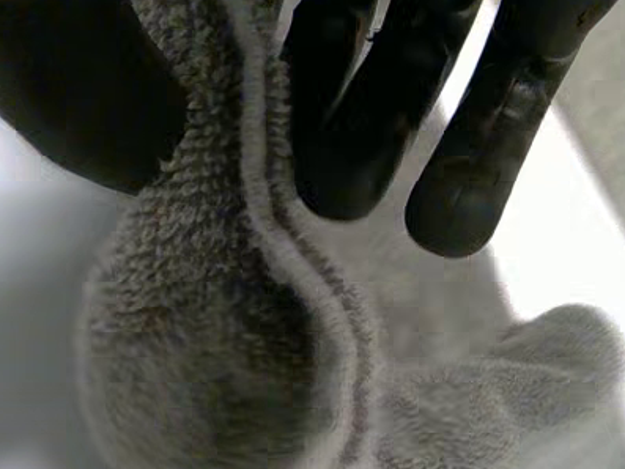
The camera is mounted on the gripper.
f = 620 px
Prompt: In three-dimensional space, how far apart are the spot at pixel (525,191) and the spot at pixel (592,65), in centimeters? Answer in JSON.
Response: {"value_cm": 21.9}

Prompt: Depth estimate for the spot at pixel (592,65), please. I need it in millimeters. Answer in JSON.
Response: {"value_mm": 636}

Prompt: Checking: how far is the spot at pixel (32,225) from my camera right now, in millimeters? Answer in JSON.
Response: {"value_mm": 186}

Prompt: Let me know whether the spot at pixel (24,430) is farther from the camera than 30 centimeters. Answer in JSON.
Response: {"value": false}

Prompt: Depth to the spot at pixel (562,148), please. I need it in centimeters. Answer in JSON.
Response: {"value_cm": 61.8}

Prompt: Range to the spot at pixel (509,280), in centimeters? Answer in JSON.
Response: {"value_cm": 40.9}

